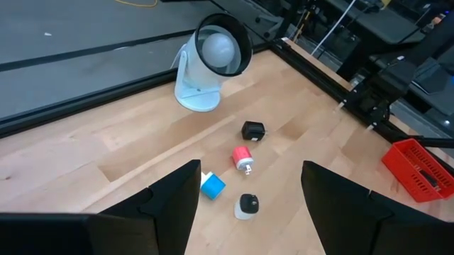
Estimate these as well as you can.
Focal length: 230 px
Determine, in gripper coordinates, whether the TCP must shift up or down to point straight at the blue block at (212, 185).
down
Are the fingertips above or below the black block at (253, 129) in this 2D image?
below
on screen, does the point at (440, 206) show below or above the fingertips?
below
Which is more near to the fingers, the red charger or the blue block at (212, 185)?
blue block
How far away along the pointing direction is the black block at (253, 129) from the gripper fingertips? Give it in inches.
13.9
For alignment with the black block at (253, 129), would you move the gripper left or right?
right
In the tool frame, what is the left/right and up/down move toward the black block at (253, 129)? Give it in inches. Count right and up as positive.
[1.5, -4.2]
